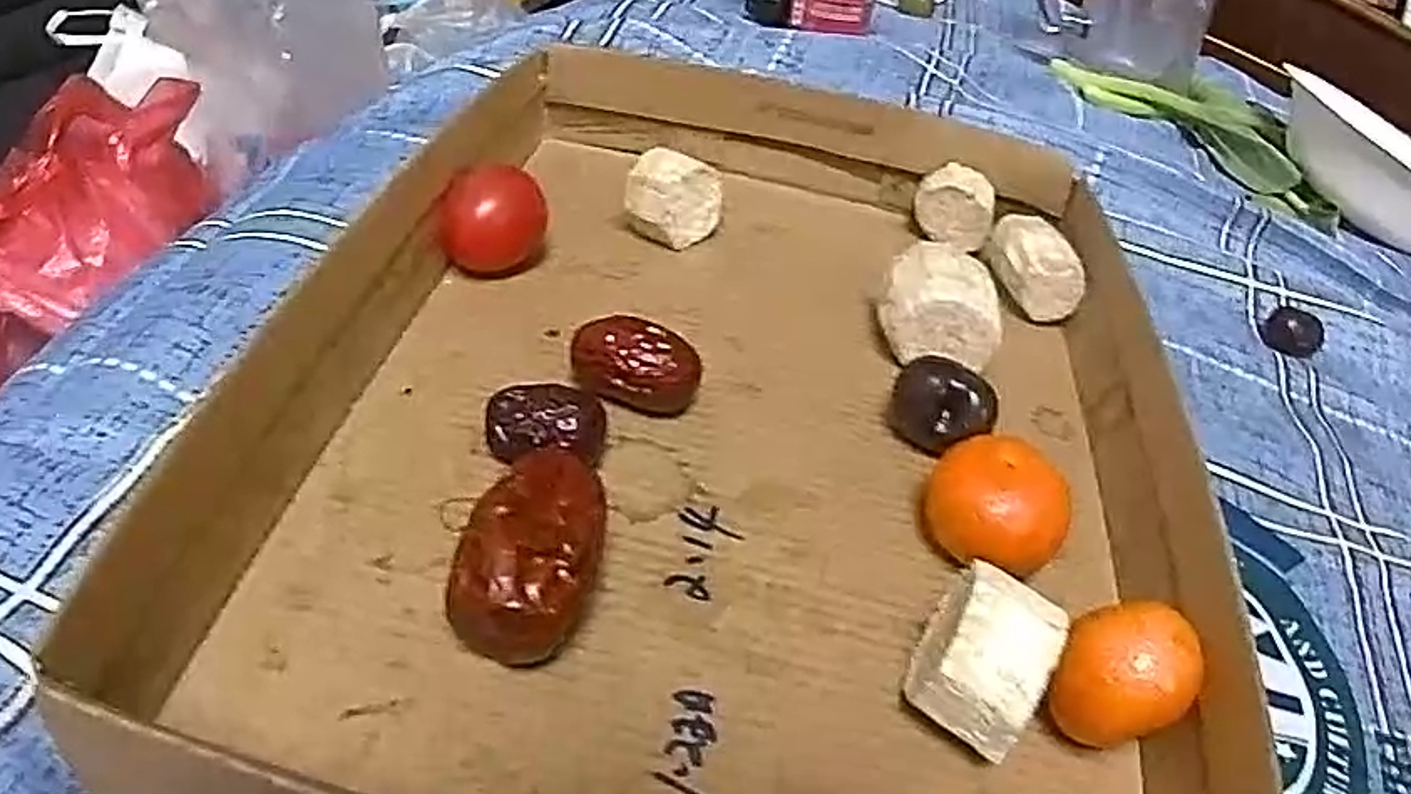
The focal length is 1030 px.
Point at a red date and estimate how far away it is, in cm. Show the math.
Location: (538, 525)
Edges: (464, 530), (592, 579)
Apparent size = √((592 - 464)² + (579 - 530)²) = 137 px
True size ≈ 2.5 cm
Depth = focal length × true size / apparent size = 1030 × 2.5 / 137 = 18.8 cm
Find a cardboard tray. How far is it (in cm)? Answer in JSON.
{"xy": [258, 677], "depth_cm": 18.8}
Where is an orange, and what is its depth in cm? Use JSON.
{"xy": [993, 494], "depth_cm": 20.8}
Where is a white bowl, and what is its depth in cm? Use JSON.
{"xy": [1356, 154], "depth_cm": 39.7}
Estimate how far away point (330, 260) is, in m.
0.230
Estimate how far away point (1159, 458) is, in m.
0.226
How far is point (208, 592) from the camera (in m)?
0.194
